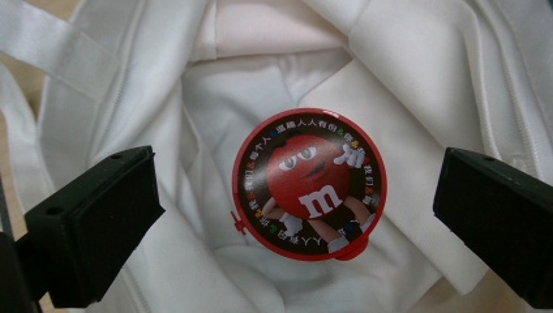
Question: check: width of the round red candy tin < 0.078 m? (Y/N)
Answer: Y.

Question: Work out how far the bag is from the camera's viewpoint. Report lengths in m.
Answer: 0.16 m.

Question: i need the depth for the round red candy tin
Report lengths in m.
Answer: 0.11 m.

